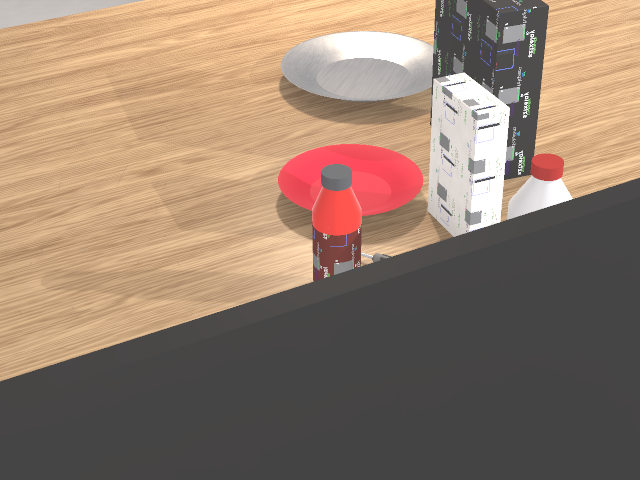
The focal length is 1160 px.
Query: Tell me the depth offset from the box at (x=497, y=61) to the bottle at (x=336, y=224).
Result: -6.7 inches.
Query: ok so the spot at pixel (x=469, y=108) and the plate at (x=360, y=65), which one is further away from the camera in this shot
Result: The plate at (x=360, y=65).
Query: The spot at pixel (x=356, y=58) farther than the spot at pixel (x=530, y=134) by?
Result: 12.4 inches.
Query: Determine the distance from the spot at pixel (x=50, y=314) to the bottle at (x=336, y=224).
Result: 12.0 inches.
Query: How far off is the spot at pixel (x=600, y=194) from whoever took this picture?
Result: 31.1 inches.
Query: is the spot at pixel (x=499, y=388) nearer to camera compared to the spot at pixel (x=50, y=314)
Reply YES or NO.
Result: YES.
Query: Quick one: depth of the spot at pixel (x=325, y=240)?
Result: 44.8 inches.
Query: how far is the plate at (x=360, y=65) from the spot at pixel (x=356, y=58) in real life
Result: 1.0 inches.
